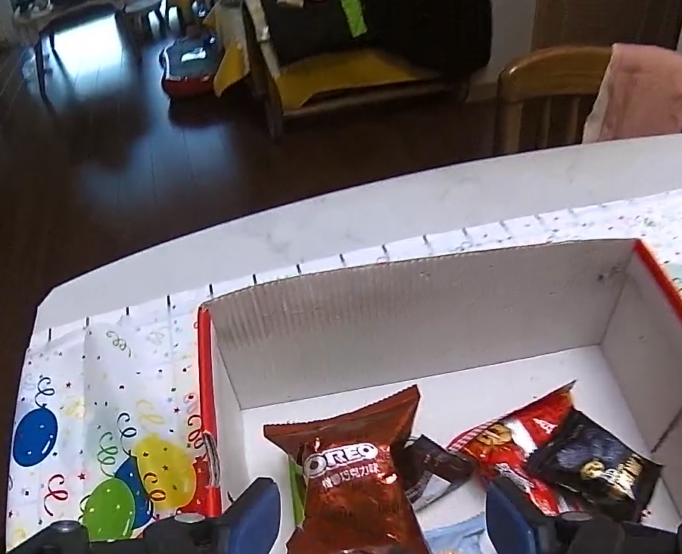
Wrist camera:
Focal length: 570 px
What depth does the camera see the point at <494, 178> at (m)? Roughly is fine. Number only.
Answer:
0.57
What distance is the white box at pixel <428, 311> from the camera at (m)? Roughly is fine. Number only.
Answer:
0.35
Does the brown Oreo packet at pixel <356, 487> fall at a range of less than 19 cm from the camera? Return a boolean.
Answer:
false
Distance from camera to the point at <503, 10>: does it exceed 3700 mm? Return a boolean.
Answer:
false
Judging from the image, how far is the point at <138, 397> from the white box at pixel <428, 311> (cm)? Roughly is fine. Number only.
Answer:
21
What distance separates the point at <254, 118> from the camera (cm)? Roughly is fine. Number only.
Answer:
225
